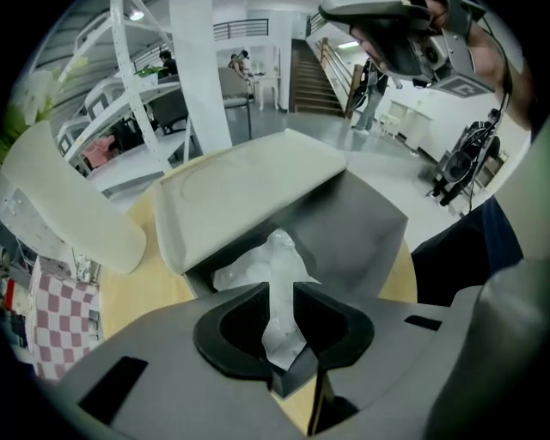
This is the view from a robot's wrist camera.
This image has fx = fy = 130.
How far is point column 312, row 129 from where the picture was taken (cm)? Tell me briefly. The distance from the camera to point column 312, row 129 is 182.6cm.
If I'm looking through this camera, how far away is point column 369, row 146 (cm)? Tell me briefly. The distance between the lens and point column 369, row 146 is 167.7cm.
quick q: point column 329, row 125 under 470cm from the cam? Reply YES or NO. YES
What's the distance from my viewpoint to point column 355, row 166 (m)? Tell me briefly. Point column 355, row 166 has a depth from the camera of 1.333m.
